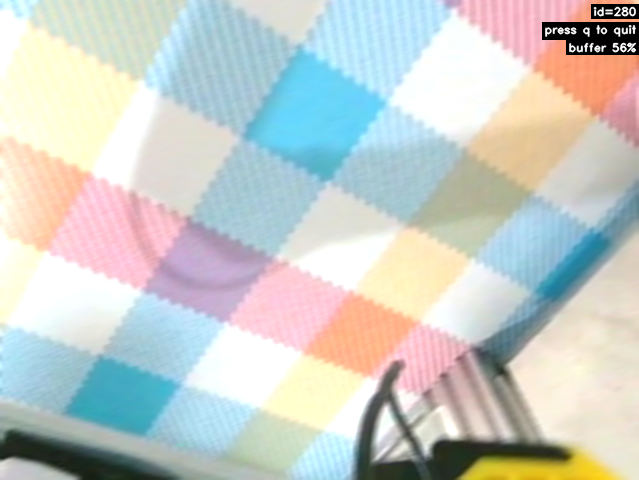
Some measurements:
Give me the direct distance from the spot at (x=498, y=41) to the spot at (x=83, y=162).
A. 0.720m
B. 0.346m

B.

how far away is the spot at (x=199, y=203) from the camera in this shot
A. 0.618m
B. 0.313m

A.

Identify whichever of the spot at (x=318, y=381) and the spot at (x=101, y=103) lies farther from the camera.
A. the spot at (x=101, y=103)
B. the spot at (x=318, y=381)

B.

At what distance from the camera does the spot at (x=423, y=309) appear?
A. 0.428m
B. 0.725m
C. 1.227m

B.

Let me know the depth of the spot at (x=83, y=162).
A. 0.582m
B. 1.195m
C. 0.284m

A.

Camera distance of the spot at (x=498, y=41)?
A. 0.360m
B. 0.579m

B.

